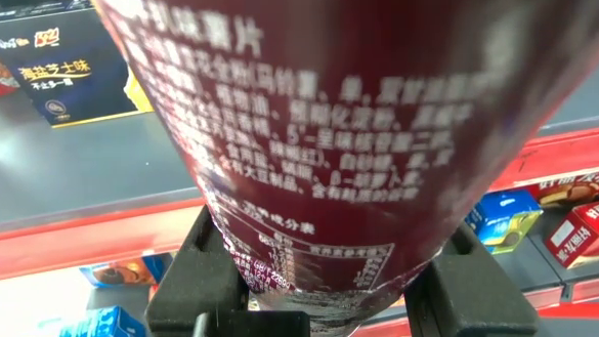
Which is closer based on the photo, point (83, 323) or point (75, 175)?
point (75, 175)

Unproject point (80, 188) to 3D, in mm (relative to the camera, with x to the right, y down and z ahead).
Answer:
(-170, 16, 256)

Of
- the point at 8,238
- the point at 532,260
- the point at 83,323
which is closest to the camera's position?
the point at 8,238

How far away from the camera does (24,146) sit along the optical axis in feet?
0.95

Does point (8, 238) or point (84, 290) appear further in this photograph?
point (84, 290)

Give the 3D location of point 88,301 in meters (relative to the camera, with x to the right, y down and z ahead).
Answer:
(-0.338, 0.214, 0.526)

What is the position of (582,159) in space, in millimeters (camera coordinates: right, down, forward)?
(235, -8, 282)

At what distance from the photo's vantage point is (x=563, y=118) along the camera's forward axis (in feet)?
0.93

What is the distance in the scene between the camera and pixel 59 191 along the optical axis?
25.5cm

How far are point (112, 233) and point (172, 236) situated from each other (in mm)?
44

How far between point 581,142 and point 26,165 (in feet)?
1.50

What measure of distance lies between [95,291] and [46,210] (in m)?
0.37

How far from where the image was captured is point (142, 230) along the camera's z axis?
25.4 centimetres

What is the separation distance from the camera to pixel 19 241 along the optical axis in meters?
0.24

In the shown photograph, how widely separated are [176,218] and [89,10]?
18.0cm

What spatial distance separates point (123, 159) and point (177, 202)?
0.07 meters

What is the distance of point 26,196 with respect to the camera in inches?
10.00

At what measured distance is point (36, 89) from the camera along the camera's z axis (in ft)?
0.96

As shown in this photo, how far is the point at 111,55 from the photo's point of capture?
11.42 inches

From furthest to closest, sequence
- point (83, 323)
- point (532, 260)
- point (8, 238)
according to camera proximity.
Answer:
point (532, 260)
point (83, 323)
point (8, 238)

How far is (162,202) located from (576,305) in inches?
31.39

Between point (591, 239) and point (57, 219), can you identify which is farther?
point (591, 239)

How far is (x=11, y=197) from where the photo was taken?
25.4cm
